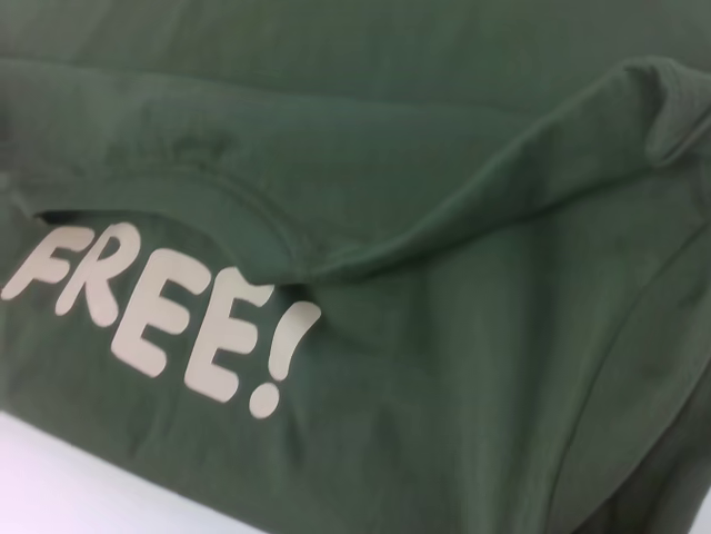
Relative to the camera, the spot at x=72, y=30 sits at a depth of 15.9 in.
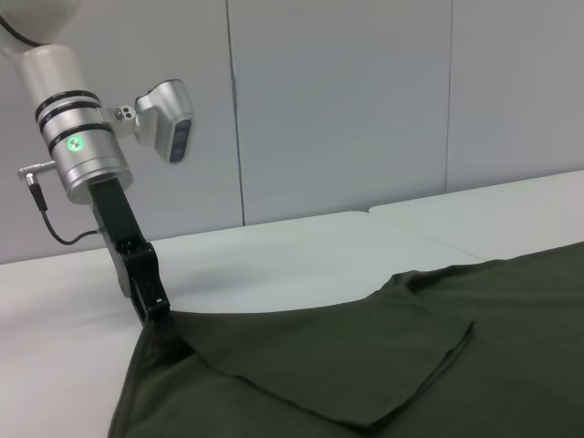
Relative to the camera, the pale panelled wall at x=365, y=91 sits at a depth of 36.0 in.
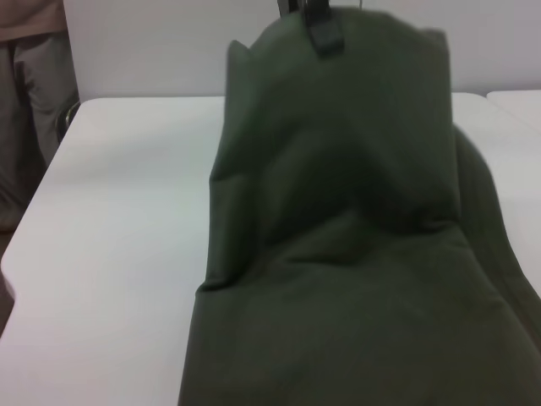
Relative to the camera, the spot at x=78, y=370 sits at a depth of 12.4 in.
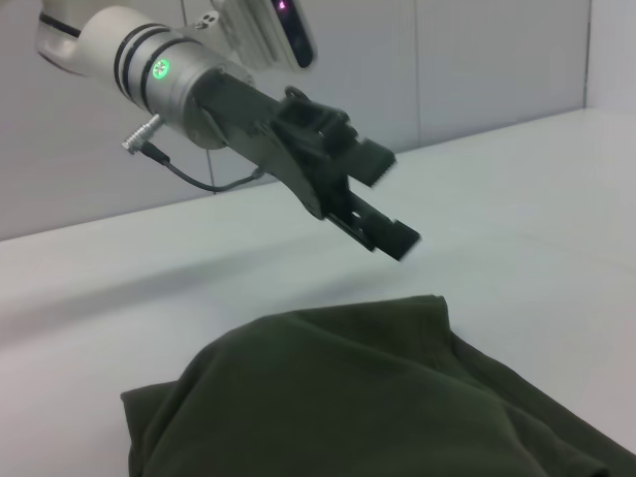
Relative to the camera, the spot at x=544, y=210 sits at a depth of 29.8 in.
